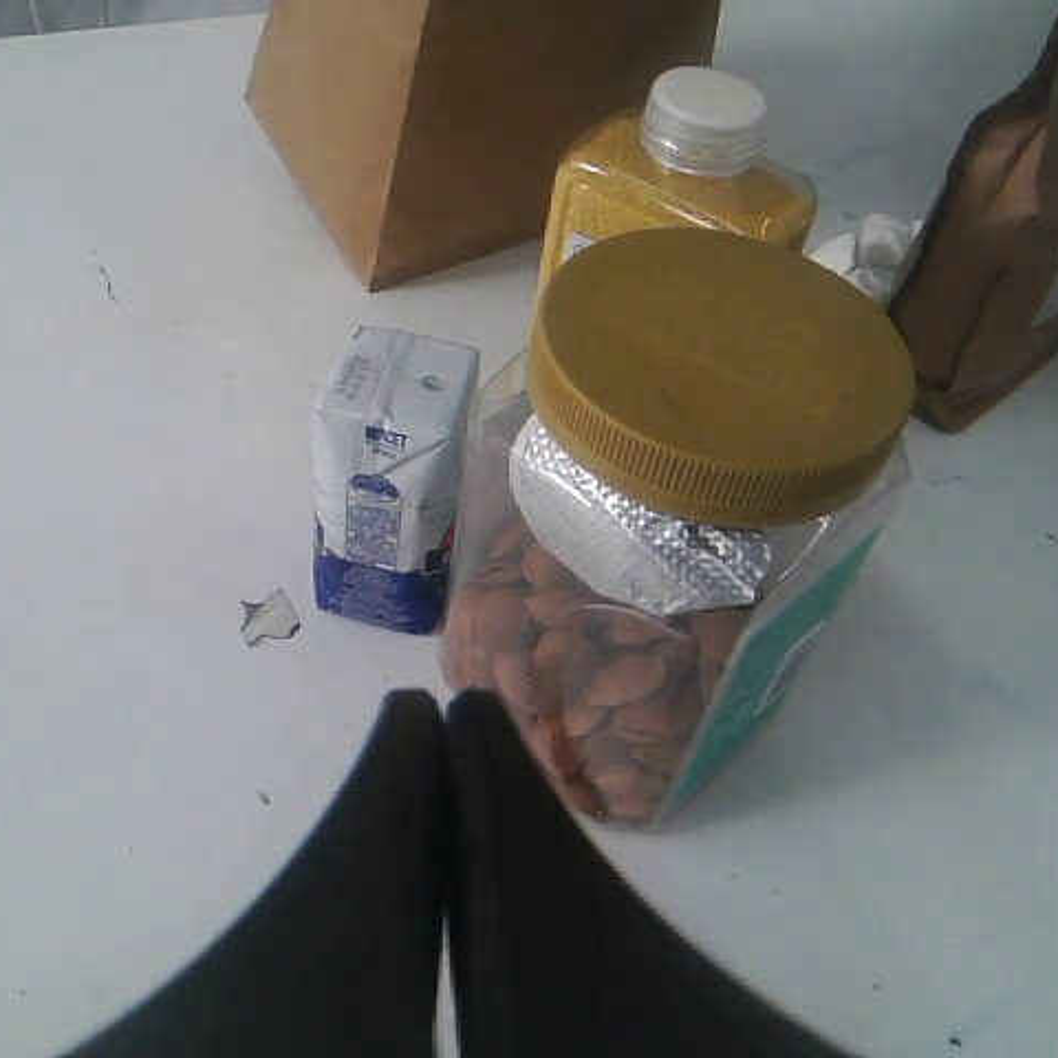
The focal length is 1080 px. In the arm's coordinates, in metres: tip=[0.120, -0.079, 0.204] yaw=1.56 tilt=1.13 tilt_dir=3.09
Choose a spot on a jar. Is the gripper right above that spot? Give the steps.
Jar: at (697, 508)
Where the gripper would land: below the image
Offset right in the image ≈ 0.065 m
Offset up in the image ≈ 0.106 m
Image right, in the arm's axes = (cos(yaw), sin(yaw)) = (cos(1.56), sin(1.56)) = (0.011, 1.000)
Image up, in the arm's axes = (-sin(yaw), cos(yaw)) = (-1.000, 0.011)
Move = offset right · image right + offset up · image up = 0.065 · (0.011, 1.000) + 0.106 · (-1.000, 0.011) = (-0.105, 0.066) m
Goal = tip + move = (0.120, -0.079) + (-0.105, 0.066) = (0.015, -0.013) m
Distance to move = √((-0.105)² + 0.066²) = 0.124 m
Lined up (within 0.02 m)? 0.124 ≥ 0.02, so no
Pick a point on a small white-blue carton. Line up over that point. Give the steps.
Small white-blue carton: at (391, 472)
Where the gripper would land: below the image
Offset right in the image ≈ -0.002 m
Offset up in the image ≈ 0.169 m
Image right, in the arm's axes = (cos(yaw), sin(yaw)) = (cos(1.56), sin(1.56)) = (0.011, 1.000)
Image up, in the arm's axes = (-sin(yaw), cos(yaw)) = (-1.000, 0.011)
Move = offset right · image right + offset up · image up = -0.002 · (0.011, 1.000) + 0.169 · (-1.000, 0.011) = (-0.169, 0.000) m
Goal = tip + move = (0.120, -0.079) + (-0.169, 0.000) = (-0.049, -0.079) m
Distance to move = √((-0.169)² + 0.000²) = 0.169 m
Lined up before the move (within 0.02 m)? 0.169 ≥ 0.02, so no
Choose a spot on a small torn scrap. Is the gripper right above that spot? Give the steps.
Small torn scrap: at (261, 620)
Where the gripper would land: below the image
Offset right in the image ≈ -0.042 m
Offset up in the image ≈ 0.171 m
Image right, in the arm's axes = (cos(yaw), sin(yaw)) = (cos(1.56), sin(1.56)) = (0.011, 1.000)
Image up, in the arm's axes = (-sin(yaw), cos(yaw)) = (-1.000, 0.011)
Move = offset right · image right + offset up · image up = -0.042 · (0.011, 1.000) + 0.171 · (-1.000, 0.011) = (-0.171, -0.040) m
Goal = tip + move = (0.120, -0.079) + (-0.171, -0.040) = (-0.051, -0.119) m
Distance to move = √((-0.171)² + (-0.040)²) = 0.176 m
Lined up (within 0.02 m)? 0.176 ≥ 0.02, so no
